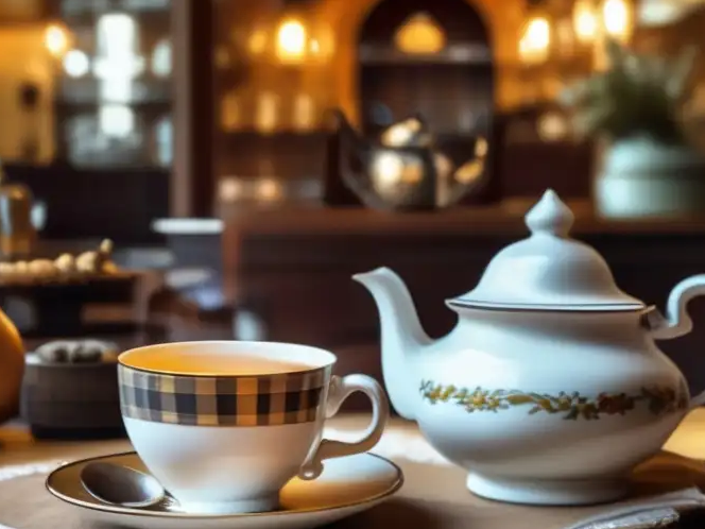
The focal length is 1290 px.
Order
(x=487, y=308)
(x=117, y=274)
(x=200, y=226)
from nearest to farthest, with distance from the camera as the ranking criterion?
(x=487, y=308), (x=117, y=274), (x=200, y=226)

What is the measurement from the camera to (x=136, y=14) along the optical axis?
854 cm

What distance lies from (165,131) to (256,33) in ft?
4.30

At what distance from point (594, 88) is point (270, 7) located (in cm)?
468

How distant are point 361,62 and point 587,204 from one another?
10.3 ft

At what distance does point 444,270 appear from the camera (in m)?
2.92

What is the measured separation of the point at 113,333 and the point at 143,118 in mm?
5800

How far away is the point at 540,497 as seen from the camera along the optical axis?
0.91 m

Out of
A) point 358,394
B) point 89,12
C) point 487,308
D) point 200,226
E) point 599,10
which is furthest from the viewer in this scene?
point 89,12

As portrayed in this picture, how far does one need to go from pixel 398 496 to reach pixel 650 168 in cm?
234

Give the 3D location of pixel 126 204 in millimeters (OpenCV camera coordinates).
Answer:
(-1229, -327, 6996)

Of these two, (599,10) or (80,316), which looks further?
(599,10)

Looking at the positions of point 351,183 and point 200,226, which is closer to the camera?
point 351,183

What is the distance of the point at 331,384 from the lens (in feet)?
2.82

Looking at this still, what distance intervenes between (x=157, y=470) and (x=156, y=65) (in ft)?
26.2

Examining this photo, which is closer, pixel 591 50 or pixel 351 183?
pixel 351 183

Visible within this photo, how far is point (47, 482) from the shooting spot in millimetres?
861

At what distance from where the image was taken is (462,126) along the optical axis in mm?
7915

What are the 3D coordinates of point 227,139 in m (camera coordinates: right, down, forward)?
(-0.74, -0.74, 7.62)

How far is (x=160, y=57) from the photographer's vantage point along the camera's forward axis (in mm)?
8546

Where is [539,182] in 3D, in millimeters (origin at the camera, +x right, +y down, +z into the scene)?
(975, -428, 6689)

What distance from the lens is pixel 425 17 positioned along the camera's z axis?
308 inches

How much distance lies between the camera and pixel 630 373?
34.5 inches
